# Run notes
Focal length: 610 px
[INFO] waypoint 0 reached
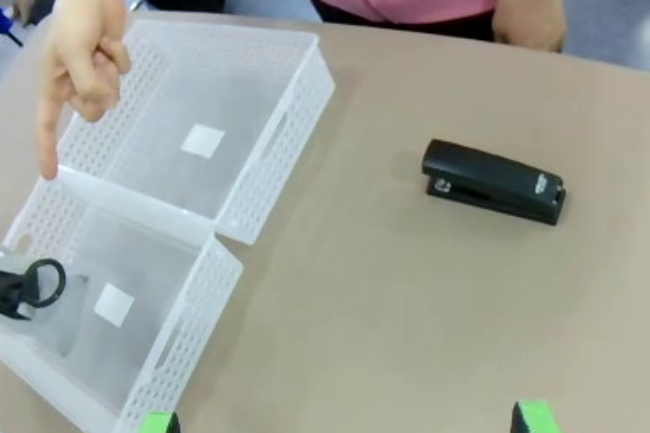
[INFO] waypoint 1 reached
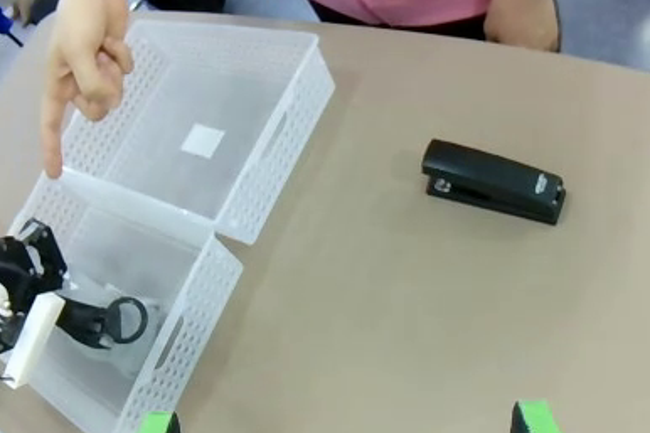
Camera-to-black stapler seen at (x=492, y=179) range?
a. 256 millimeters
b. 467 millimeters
b. 467 millimeters
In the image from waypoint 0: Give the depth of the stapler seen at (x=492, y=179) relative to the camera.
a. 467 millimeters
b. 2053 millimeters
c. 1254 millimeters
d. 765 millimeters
a. 467 millimeters
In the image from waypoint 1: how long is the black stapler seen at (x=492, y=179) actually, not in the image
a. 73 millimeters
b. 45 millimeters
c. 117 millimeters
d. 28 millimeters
c. 117 millimeters
